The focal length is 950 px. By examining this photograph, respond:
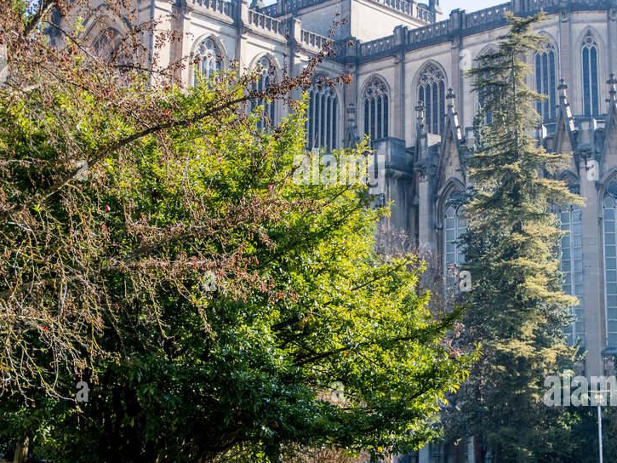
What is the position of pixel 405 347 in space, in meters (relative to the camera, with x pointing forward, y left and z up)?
(17.08, -1.74, -2.08)

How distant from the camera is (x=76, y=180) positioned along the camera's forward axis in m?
10.3

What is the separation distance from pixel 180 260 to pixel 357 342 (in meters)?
6.45

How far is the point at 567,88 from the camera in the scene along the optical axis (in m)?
54.4

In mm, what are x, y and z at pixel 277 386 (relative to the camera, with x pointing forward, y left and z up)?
(13995, 445, -2268)

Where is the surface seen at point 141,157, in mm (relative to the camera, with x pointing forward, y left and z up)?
(14716, 2563, 1134)

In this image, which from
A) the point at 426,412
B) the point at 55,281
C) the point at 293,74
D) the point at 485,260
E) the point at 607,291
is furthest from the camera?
the point at 293,74

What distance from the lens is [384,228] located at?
4694cm

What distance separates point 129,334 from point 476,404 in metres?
24.1

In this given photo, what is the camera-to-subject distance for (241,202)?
13.0 m

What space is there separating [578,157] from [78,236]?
38.8 m

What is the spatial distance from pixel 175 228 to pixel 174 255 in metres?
2.55

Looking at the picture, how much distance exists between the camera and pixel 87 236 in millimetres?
10264

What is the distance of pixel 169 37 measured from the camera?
37.8ft

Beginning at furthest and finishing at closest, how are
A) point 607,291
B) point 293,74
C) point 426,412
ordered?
point 293,74, point 607,291, point 426,412

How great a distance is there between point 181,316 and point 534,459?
2381cm

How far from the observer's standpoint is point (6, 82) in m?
9.94

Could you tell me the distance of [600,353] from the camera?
43.1 m

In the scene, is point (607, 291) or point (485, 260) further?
point (607, 291)

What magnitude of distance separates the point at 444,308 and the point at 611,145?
1272 centimetres

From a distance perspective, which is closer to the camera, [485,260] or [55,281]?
[55,281]

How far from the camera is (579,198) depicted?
38.1m
